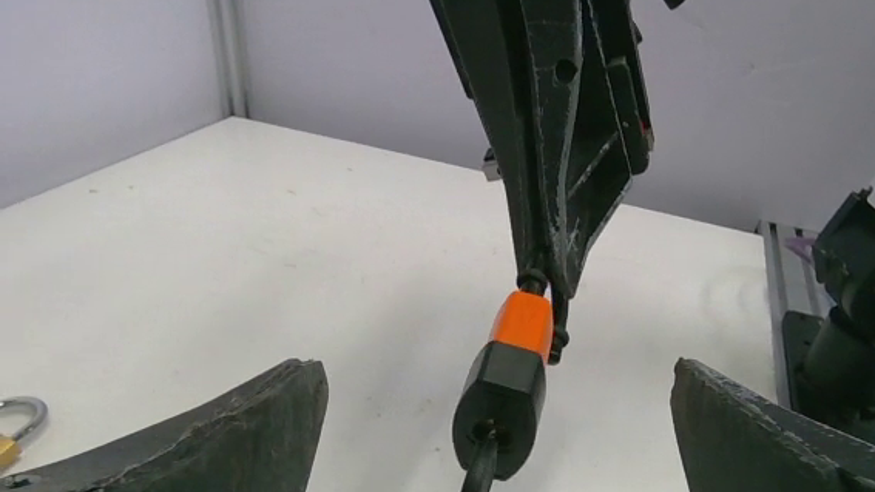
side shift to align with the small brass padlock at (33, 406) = left by 28 cm
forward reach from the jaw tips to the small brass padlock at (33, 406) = 10 cm
